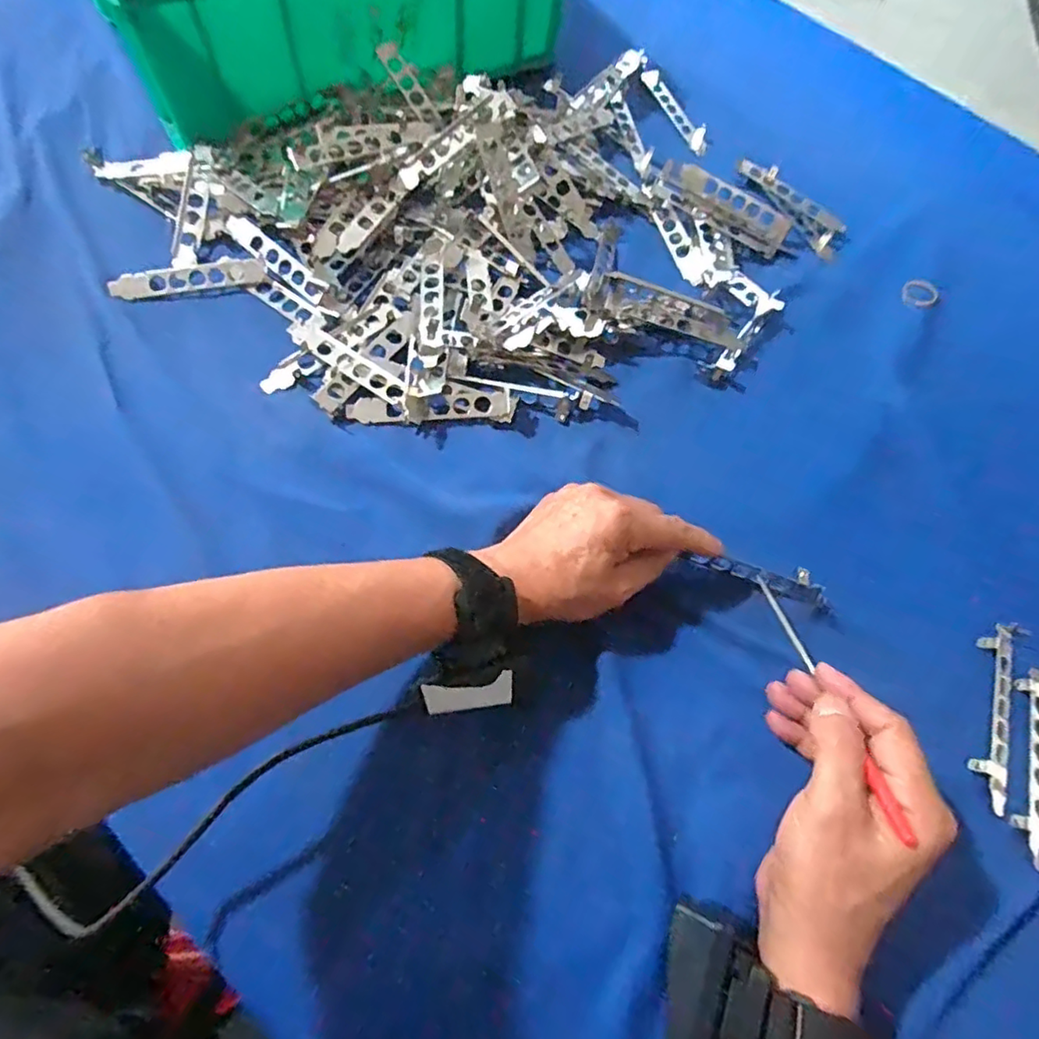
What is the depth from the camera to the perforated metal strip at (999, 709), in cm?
39.4
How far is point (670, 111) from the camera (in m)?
0.606
